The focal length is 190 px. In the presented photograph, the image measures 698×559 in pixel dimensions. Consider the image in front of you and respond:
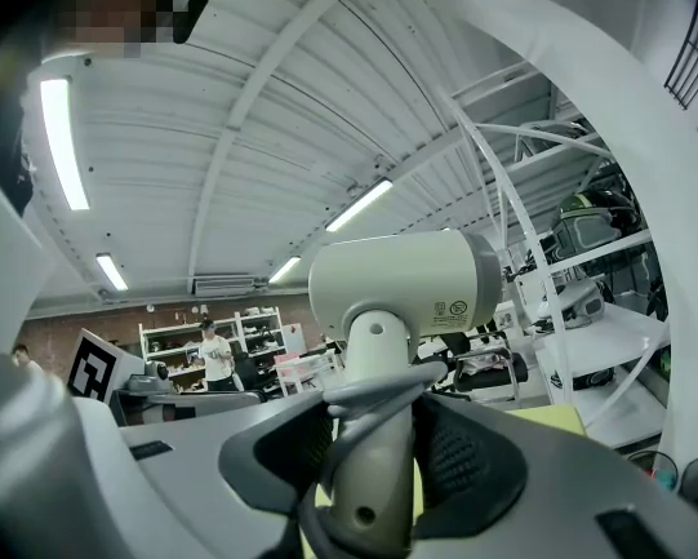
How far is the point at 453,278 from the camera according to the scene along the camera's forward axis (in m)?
0.097

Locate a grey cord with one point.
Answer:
[373, 399]

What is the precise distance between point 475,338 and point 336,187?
252.6cm

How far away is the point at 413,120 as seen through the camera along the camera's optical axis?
1.761m

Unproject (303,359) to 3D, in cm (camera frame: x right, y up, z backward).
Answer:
(-64.9, -110.4, -258.2)

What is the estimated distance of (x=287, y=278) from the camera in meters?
5.279

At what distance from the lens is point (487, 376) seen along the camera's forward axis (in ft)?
3.335

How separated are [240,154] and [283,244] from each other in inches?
84.07

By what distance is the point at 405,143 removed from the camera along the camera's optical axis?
208.0cm

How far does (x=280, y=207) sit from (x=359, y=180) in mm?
1180

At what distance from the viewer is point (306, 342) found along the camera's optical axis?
5.132 m

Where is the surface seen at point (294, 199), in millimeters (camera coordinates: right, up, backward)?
(-773, 1128, -2675)

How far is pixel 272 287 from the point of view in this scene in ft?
16.862

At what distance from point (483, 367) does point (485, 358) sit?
0.223ft

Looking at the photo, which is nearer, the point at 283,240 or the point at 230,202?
the point at 230,202

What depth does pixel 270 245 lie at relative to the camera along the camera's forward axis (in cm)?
369.5

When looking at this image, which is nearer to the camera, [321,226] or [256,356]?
[321,226]

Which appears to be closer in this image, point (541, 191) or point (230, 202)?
point (541, 191)
